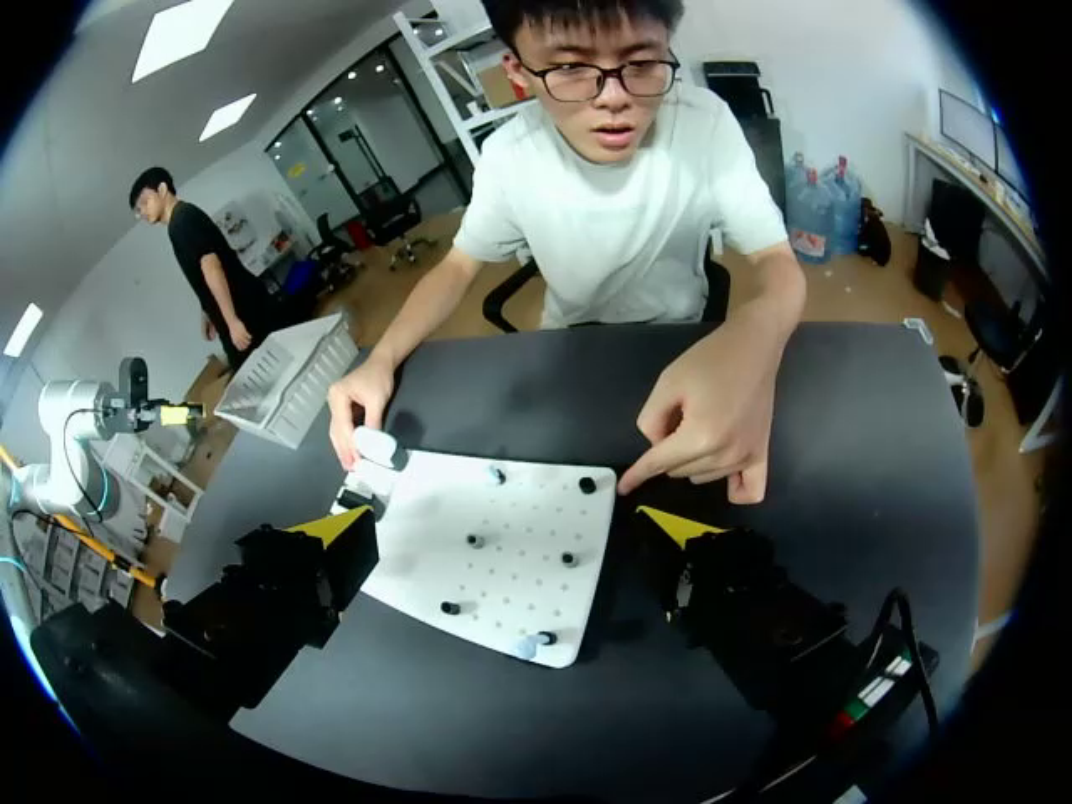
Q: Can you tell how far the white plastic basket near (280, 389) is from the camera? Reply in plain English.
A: About 65.7 cm from the camera.
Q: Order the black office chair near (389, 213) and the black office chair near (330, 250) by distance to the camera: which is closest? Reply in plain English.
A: The black office chair near (389, 213) is closest.
